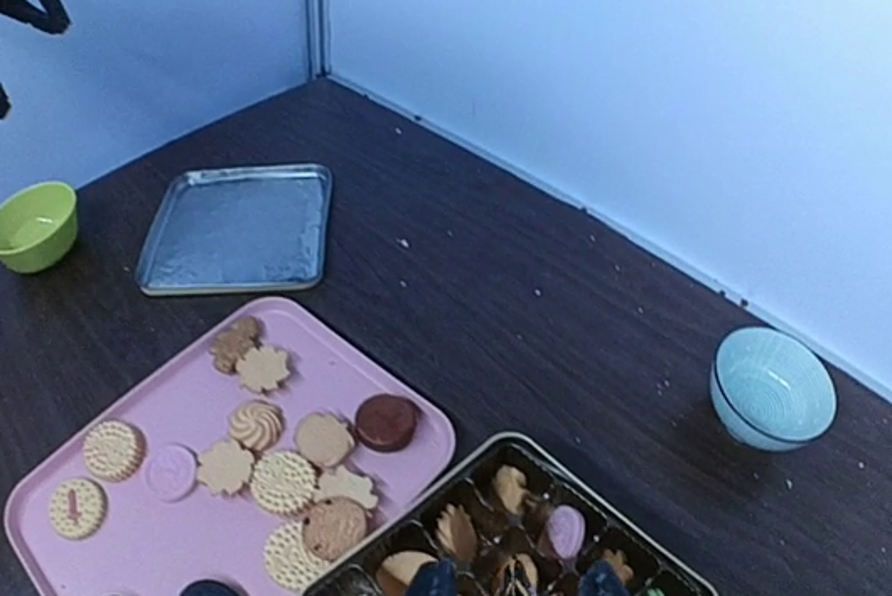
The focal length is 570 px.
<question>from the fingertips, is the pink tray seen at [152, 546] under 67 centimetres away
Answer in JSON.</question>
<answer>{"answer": true}</answer>
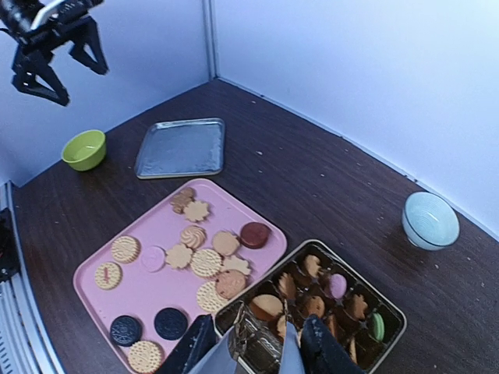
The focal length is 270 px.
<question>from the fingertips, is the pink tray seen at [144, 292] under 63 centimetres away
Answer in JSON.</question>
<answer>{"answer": true}</answer>
